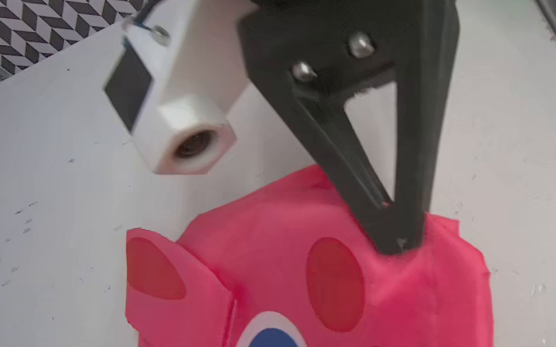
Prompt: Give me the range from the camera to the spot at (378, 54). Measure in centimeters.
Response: 12.0 cm

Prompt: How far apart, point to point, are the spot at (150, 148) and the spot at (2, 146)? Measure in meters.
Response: 0.485 m

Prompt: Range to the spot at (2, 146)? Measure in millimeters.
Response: 552 mm

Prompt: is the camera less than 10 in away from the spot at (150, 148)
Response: yes

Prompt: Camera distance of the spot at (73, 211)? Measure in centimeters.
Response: 41.2 cm

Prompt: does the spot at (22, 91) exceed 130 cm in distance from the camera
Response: no

